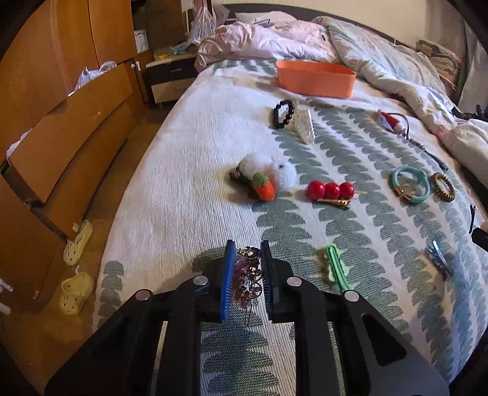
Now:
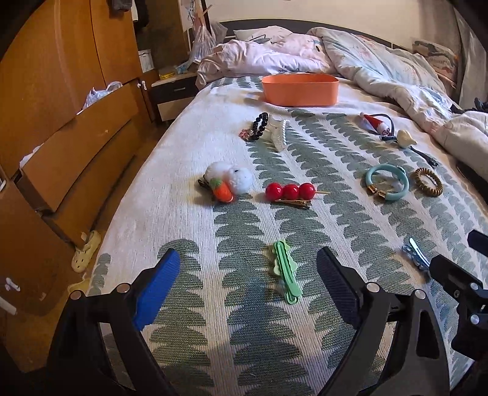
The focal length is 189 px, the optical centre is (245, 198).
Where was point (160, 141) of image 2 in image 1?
[165, 124]
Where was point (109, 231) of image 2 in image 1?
[114, 231]
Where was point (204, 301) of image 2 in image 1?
[261, 318]
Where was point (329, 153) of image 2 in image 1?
[356, 150]
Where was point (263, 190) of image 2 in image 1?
[302, 187]
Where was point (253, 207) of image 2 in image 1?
[295, 206]
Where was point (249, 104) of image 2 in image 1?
[261, 89]
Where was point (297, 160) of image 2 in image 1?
[327, 154]
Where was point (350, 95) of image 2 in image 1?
[360, 88]
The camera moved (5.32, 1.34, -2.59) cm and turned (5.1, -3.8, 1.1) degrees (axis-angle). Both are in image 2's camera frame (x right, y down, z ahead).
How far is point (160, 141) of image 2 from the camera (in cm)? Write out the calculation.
In image 1: (165, 124)
Lens distortion: too large to triangulate
Depth by eye ≈ 38.7 cm
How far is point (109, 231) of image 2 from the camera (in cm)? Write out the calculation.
In image 1: (114, 231)
Lens distortion: too large to triangulate
Depth by eye ≈ 21.9 cm
